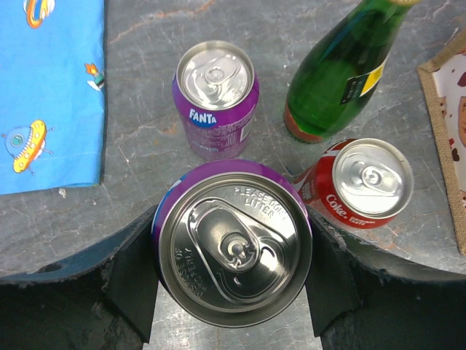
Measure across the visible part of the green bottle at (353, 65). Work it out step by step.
Physical size ≈ 5.3 cm
Edges: (316, 45), (379, 80)
Apparent size = √((379 − 316)² + (80 − 45)²) = 72 px
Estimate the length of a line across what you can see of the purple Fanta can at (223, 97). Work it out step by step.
Physical size ≈ 6.1 cm
Edges: (179, 113), (258, 85)
Apparent size = √((258 − 179)² + (113 − 85)²) = 84 px
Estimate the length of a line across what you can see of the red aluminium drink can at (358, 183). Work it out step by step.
Physical size ≈ 6.0 cm
Edges: (327, 150), (392, 219)
Apparent size = √((392 − 327)² + (219 − 150)²) = 95 px
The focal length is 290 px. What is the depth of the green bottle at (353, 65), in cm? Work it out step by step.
Distance from the camera = focal length × physical size ÷ apparent size = 290 × 5.3 ÷ 72 = 21.3 cm
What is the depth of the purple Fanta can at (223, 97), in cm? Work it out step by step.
Distance from the camera = focal length × physical size ÷ apparent size = 290 × 6.1 ÷ 84 = 21.1 cm
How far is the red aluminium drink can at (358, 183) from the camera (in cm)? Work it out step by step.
Distance from the camera = focal length × physical size ÷ apparent size = 290 × 6.0 ÷ 95 = 18.3 cm
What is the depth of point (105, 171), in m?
0.29
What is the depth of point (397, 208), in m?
0.18
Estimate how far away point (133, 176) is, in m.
0.29
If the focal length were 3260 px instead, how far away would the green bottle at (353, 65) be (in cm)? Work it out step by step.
Distance from the camera = focal length × physical size ÷ apparent size = 3260 × 5.3 ÷ 72 = 240.0 cm
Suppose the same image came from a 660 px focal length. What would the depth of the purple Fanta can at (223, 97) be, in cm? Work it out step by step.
Distance from the camera = focal length × physical size ÷ apparent size = 660 × 6.1 ÷ 84 = 47.9 cm
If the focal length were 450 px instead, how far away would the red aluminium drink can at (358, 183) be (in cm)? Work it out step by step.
Distance from the camera = focal length × physical size ÷ apparent size = 450 × 6.0 ÷ 95 = 28.4 cm
